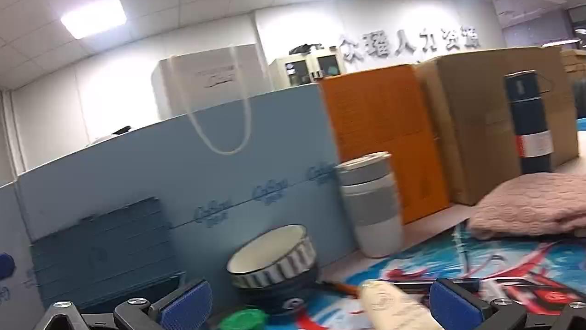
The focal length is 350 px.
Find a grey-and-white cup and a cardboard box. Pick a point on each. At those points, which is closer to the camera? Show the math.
Grey-and-white cup: at (370, 206), depth ≈ 48.4 cm
Cardboard box: at (493, 113), depth ≈ 57.9 cm
Compare the depths: 48.4 < 57.9
Closer to the camera: grey-and-white cup
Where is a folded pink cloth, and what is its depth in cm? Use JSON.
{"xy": [553, 206], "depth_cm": 37.1}
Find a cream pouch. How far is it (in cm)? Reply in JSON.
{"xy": [396, 310], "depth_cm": 31.0}
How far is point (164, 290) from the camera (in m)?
0.366
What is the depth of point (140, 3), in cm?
266.7
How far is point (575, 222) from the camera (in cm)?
34.1
